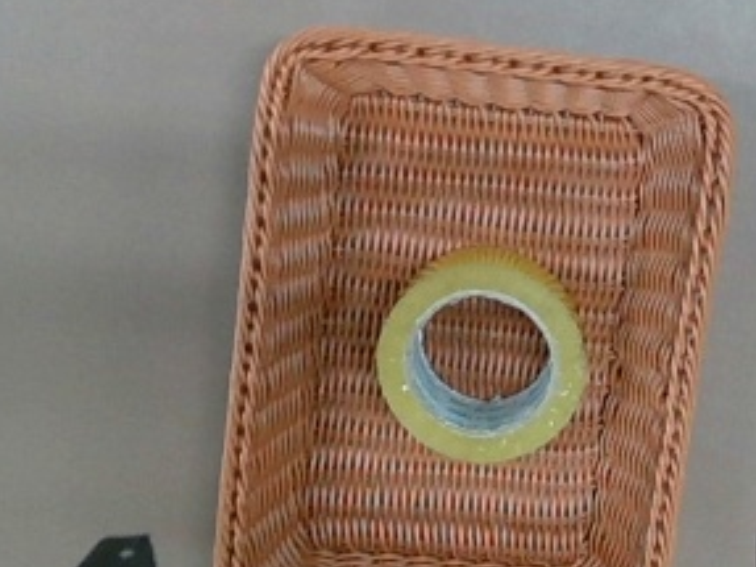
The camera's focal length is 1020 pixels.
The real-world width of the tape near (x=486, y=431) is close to 11.3 cm.
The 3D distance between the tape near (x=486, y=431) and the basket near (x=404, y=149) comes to 16.2 cm.
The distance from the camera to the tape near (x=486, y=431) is 55.4 cm.
